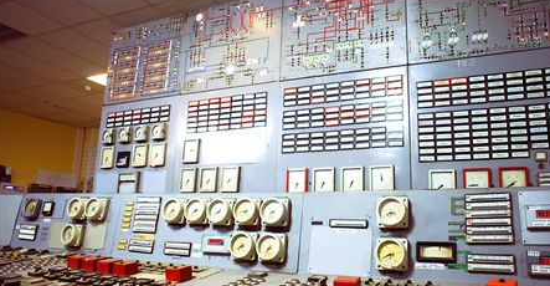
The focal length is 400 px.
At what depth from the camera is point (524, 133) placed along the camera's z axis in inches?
82.5

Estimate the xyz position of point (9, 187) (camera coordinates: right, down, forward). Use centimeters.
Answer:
(-430, 73, 674)

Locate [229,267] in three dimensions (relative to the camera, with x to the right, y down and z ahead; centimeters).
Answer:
(-23, 63, 200)

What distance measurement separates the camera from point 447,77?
2.37m

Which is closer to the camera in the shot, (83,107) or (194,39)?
(194,39)

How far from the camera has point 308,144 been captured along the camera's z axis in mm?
2661

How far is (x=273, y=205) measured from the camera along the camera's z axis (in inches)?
79.2

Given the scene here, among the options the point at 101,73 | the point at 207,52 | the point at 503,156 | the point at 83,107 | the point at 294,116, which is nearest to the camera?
the point at 503,156

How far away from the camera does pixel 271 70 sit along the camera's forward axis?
296 centimetres

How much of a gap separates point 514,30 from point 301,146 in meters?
1.47

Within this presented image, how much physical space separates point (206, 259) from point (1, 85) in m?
5.36

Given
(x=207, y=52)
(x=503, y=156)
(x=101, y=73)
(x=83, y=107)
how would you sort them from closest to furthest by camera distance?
(x=503, y=156) < (x=207, y=52) < (x=101, y=73) < (x=83, y=107)

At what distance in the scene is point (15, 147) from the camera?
720 centimetres

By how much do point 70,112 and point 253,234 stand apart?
20.6 ft

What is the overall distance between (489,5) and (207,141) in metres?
2.12

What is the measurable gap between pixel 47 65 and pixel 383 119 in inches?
177

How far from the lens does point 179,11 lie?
12.3 feet

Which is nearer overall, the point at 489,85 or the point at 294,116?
the point at 489,85

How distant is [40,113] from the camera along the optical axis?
7.34 m

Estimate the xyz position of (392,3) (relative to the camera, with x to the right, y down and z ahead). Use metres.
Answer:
(0.80, -0.94, 2.66)

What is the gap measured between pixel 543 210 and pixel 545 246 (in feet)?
0.46

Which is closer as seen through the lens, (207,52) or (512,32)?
(512,32)

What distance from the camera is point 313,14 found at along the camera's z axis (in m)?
2.93
